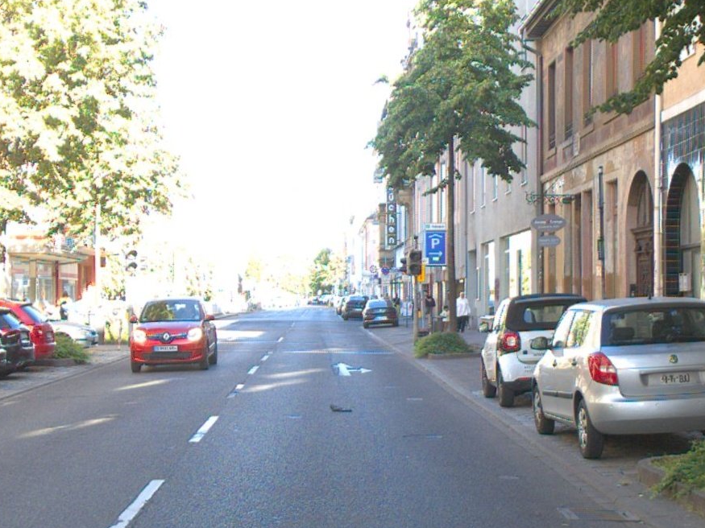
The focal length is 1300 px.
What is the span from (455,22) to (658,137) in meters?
9.08

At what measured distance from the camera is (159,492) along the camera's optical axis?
1014 cm

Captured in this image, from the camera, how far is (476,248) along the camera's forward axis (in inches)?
2186

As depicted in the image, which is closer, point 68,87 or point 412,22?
point 68,87

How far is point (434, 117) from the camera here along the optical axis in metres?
33.4

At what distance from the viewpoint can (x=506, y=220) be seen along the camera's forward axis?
147 ft

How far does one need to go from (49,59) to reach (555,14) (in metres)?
17.1

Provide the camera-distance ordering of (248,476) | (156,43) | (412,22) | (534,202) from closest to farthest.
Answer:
(248,476)
(156,43)
(412,22)
(534,202)

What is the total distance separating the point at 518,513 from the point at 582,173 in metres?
24.0

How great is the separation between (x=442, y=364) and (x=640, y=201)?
542 cm

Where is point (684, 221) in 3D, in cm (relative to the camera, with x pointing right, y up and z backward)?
(633, 76, -2484)

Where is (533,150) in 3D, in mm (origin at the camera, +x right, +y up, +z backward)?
(5416, 3241, -38934)

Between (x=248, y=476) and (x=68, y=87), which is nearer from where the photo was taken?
(x=248, y=476)

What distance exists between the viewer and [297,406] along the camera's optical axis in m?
18.3

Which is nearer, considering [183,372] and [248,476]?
[248,476]

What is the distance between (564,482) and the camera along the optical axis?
11.3 meters

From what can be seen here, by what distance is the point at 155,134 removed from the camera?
5604 centimetres

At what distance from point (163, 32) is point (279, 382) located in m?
8.97

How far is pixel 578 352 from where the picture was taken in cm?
1328

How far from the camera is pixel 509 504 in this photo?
10.0m

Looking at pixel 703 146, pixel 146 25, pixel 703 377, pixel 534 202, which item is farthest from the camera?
pixel 534 202

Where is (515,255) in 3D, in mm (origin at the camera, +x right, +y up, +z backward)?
(5403, 270, -43256)

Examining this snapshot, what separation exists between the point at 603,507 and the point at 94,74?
21110 mm
